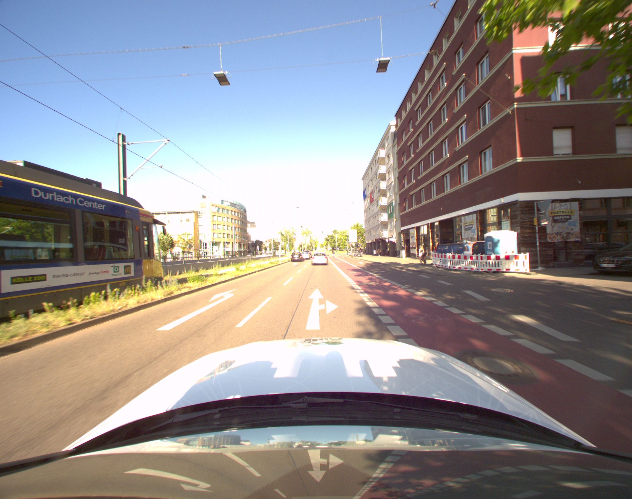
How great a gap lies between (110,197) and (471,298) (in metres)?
11.1

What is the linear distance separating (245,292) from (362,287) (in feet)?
14.8

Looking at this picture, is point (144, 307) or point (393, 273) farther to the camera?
point (393, 273)

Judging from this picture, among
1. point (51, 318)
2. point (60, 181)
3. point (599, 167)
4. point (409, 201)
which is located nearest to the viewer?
point (51, 318)

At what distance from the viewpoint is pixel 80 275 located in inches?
228

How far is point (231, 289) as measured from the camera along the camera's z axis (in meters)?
9.22

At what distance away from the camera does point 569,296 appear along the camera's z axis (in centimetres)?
683

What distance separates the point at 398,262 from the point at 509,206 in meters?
11.9

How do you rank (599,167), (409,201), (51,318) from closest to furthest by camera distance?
1. (51,318)
2. (599,167)
3. (409,201)

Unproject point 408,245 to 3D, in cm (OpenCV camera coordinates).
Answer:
(1206, -29, 3248)

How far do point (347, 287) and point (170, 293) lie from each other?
6.34 meters

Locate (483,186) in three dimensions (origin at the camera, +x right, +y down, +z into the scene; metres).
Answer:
(11.37, -4.27, 16.53)

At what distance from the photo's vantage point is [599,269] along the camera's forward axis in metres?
10.8

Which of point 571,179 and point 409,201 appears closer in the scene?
point 571,179

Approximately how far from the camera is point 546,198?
13480 millimetres

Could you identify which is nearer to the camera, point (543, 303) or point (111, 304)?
point (111, 304)

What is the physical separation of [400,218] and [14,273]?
3520 cm

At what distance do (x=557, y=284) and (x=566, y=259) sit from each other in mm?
7474

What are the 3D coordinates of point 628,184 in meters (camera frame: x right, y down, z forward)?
(17.44, -3.57, 13.39)

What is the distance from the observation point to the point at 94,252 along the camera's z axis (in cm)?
635

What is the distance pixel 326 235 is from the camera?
218ft

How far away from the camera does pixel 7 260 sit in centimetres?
453

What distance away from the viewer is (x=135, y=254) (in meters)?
7.81
